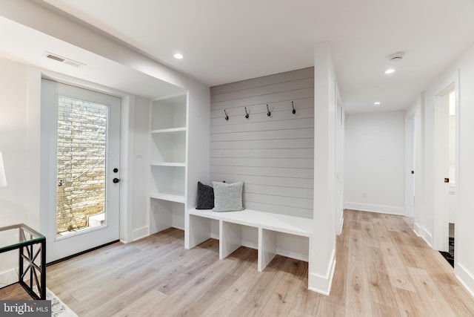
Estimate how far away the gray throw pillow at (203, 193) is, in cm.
303.1
